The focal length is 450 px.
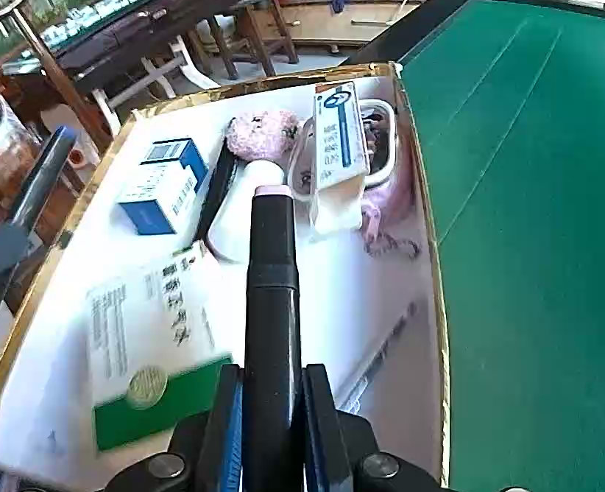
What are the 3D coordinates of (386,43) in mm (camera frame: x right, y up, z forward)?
(96, 227, 470)

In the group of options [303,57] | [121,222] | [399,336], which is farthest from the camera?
[303,57]

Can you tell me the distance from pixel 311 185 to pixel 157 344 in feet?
0.399

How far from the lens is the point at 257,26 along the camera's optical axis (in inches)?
90.12

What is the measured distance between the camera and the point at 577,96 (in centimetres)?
32.8

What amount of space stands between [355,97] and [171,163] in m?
0.131

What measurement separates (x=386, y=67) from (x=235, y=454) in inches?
12.32

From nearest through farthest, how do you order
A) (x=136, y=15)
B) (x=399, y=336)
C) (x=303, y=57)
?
(x=399, y=336) → (x=136, y=15) → (x=303, y=57)

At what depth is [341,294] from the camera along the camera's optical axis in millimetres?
243

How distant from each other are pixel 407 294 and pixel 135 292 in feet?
0.453

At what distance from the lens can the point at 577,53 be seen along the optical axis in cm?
38.2

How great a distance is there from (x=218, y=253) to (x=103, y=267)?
0.087 m

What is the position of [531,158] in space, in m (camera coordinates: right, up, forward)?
(0.162, 0.062, 0.290)

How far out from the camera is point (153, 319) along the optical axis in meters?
0.201

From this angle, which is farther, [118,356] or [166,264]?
[166,264]

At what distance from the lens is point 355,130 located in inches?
9.95

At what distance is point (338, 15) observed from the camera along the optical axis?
6.815ft

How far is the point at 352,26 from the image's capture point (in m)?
2.070

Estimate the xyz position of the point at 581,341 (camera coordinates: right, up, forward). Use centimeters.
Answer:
(13.9, -4.5, 19.1)

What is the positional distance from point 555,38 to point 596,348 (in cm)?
38.4

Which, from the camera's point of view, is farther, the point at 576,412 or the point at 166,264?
the point at 166,264

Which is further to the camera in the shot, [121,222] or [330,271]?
[121,222]

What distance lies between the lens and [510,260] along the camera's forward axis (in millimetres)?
237
